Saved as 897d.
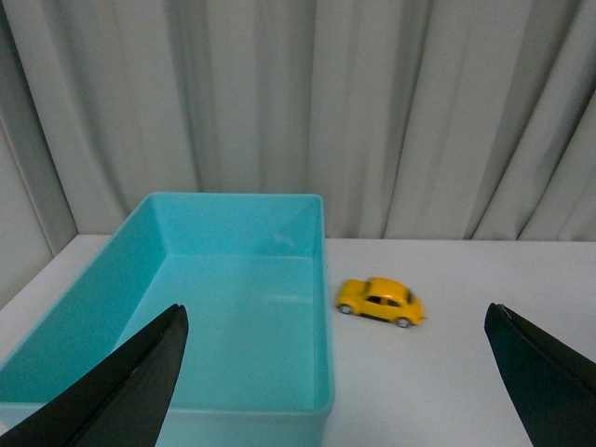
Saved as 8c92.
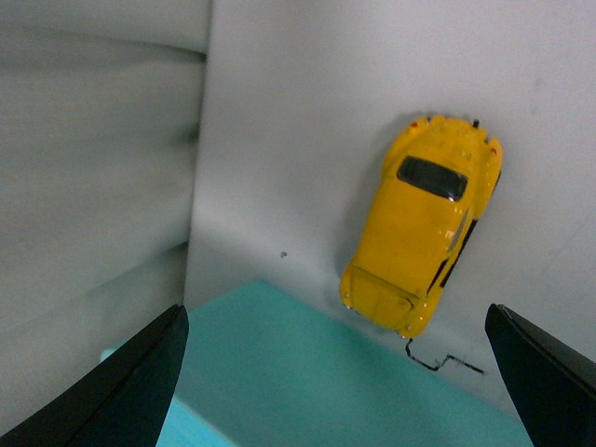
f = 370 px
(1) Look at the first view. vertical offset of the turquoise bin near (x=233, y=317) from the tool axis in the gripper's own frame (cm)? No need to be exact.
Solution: 25 cm down
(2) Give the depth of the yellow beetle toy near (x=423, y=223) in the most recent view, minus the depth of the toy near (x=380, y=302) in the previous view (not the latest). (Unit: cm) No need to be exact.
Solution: -30 cm
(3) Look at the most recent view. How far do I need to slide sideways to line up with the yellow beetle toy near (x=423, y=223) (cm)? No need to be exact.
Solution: 4 cm right
